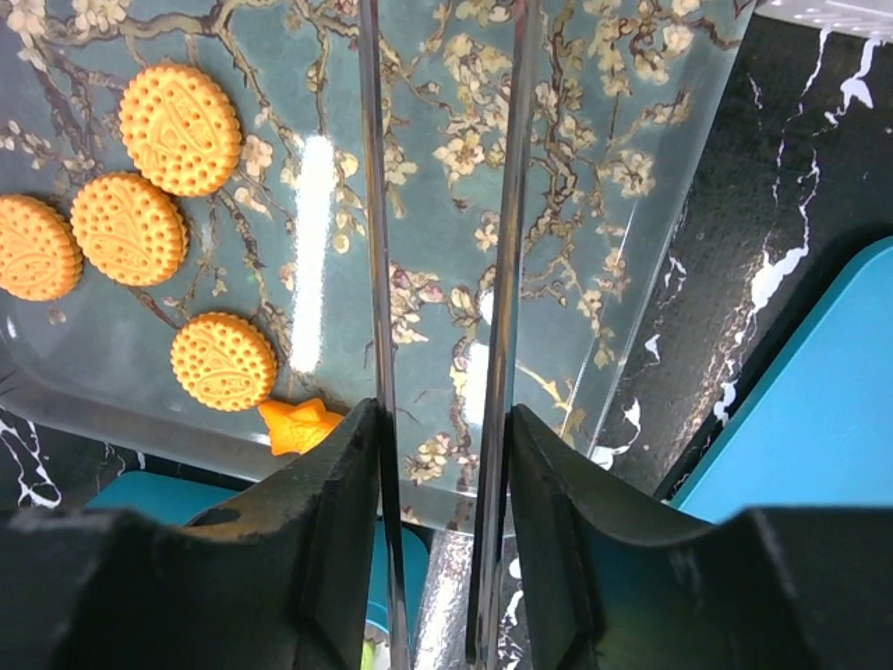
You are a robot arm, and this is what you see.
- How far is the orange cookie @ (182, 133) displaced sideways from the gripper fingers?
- Left by 10.1 centimetres.
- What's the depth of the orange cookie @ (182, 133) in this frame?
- 20.8 centimetres.
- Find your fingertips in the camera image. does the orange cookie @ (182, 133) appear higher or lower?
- Higher.
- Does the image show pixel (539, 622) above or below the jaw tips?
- Below.
